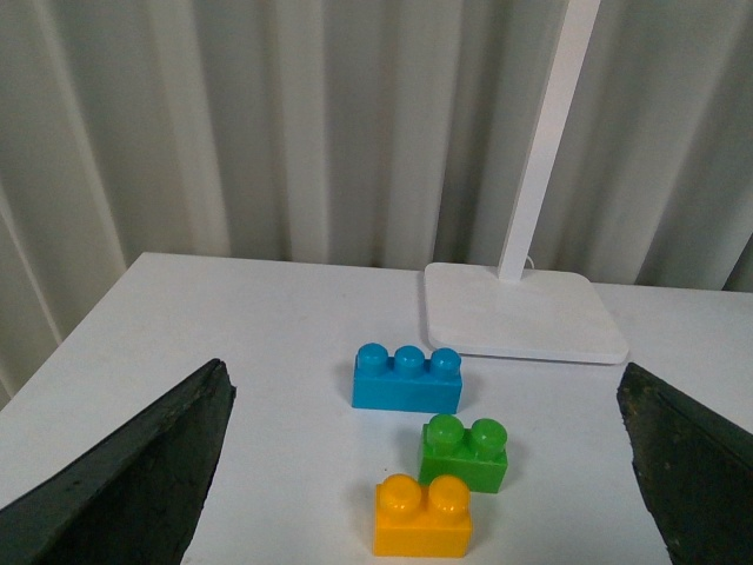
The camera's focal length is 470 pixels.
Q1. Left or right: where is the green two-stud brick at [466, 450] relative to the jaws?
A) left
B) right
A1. B

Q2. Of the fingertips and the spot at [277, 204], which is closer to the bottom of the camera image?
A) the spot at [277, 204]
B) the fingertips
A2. B

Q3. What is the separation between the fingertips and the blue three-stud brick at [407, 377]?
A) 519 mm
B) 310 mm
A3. B

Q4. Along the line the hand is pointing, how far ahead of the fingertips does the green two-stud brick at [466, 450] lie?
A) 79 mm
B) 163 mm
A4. B

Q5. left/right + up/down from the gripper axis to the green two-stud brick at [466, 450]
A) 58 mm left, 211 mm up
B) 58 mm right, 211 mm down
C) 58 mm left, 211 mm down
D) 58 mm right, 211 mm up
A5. B

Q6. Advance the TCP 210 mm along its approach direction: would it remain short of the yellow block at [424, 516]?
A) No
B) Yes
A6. A

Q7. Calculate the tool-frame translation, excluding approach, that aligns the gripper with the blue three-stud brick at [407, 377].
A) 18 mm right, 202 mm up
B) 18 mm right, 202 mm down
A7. B

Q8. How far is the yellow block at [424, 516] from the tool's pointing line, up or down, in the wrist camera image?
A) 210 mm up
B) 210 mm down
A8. B

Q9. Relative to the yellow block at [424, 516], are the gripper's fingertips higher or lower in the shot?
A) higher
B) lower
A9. A

